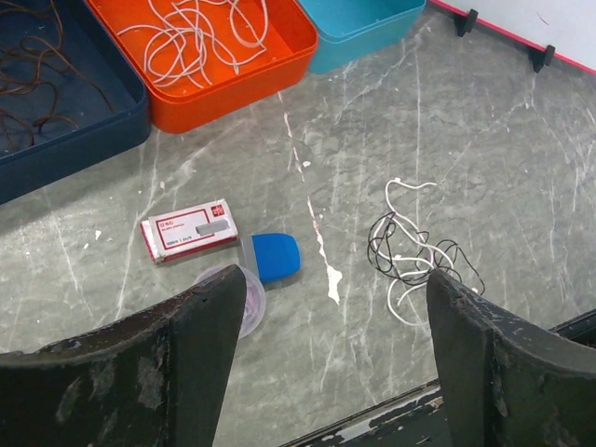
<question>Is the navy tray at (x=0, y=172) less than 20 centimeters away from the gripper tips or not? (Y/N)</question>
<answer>N</answer>
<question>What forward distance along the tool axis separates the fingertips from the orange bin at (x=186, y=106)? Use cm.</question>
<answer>Looks like 22.0 centimeters.</answer>
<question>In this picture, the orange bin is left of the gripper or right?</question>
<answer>Hmm, left.</answer>
